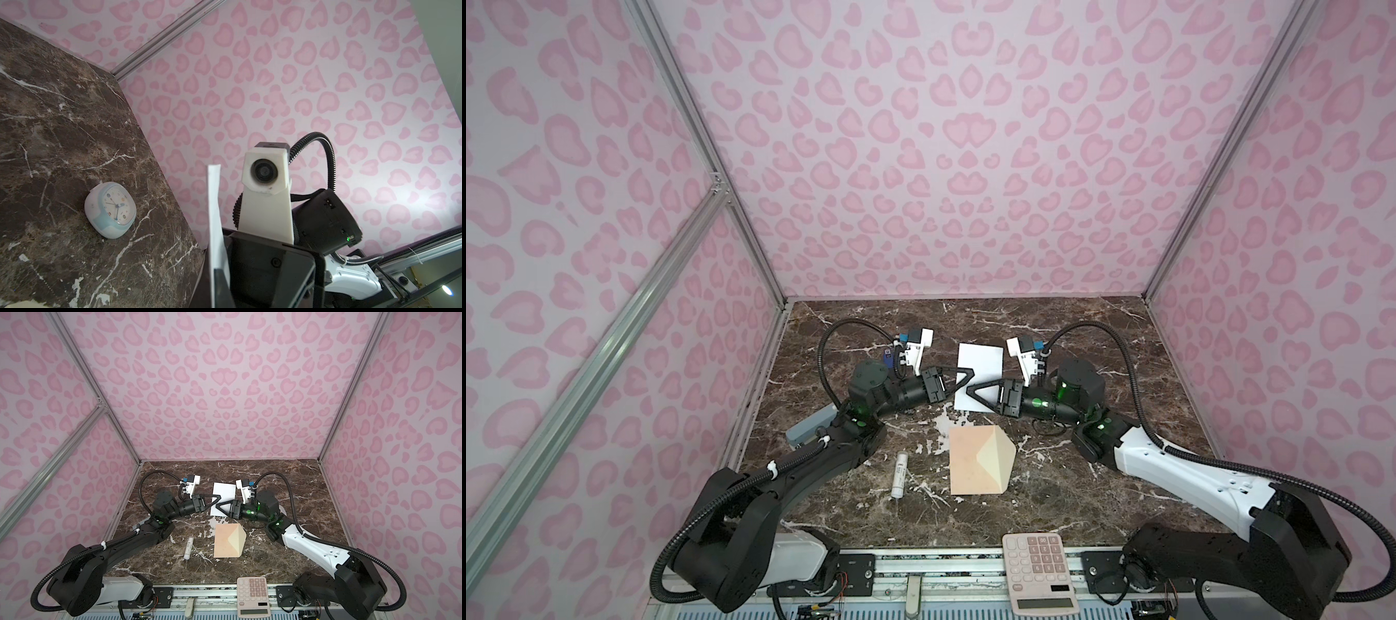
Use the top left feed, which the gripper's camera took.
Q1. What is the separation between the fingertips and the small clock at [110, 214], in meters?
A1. About 0.318 m.

